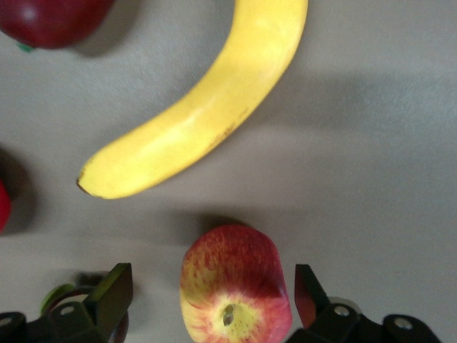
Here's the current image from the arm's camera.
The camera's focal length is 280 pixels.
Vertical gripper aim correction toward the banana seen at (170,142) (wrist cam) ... Up
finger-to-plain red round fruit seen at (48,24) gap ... 158mm
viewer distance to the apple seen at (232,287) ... 145mm
